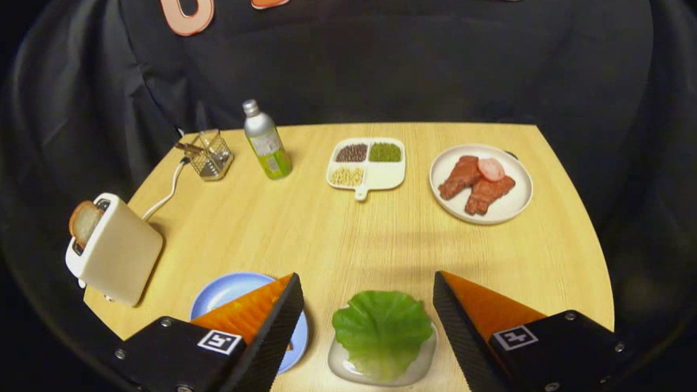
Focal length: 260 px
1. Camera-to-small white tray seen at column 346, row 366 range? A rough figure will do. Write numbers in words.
Twenty-eight centimetres.
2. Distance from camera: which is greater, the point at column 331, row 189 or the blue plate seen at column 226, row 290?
The point at column 331, row 189.
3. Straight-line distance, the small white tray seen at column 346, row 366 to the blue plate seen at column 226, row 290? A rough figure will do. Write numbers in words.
Twenty-three centimetres.
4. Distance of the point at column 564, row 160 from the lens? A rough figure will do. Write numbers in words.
Sixty centimetres.
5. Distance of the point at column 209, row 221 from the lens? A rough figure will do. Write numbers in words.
Fifty centimetres.
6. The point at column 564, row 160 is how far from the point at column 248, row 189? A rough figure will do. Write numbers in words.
Ninety-one centimetres.
